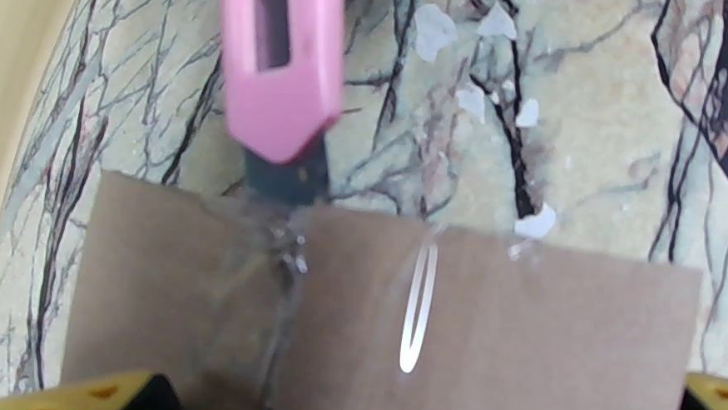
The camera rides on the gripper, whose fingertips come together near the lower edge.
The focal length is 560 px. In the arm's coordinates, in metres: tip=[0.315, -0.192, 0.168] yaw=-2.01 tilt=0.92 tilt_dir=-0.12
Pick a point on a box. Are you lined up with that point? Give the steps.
Box: at (436, 402)
Spot straight below the gripper: (386, 394)
Error right in the image ≈ 0.013 m
Error up in the image ≈ 0.001 m
Image right, in the arm's axes = (cos(yaw), sin(yaw)) = (cos(-2.01), sin(-2.01)) = (-0.425, -0.905)
Image up, in the arm's axes = (-sin(yaw), cos(yaw)) = (0.905, -0.425)
Move = error right × image right + error up × image up = 0.013 × (-0.425, -0.905) + 0.001 × (0.905, -0.425) = (-0.005, -0.012) m
Target = tip + move = (0.315, -0.192) + (-0.005, -0.012) = (0.310, -0.204) m
Length of the move = √((-0.005)² + (-0.012)²) = 0.013 m
Lined up (within 0.02 m)? 0.013 < 0.02, so yes
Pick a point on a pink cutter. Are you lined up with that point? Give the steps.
Pink cutter: at (281, 108)
Spot straight below the gripper: (386, 394)
Error right in the image ≈ -0.013 m
Error up in the image ≈ 0.051 m
Image right, in the arm's axes = (cos(yaw), sin(yaw)) = (cos(-2.01), sin(-2.01)) = (-0.425, -0.905)
Image up, in the arm's axes = (-sin(yaw), cos(yaw)) = (0.905, -0.425)
Move = error right × image right + error up × image up = -0.013 × (-0.425, -0.905) + 0.051 × (0.905, -0.425) = (0.052, -0.010) m
Target = tip + move = (0.315, -0.192) + (0.052, -0.010) = (0.367, -0.202) m
Length of the move = √(0.052² + (-0.010)²) = 0.053 m
Lined up (within 0.02 m)? 0.053 ≥ 0.02, so no
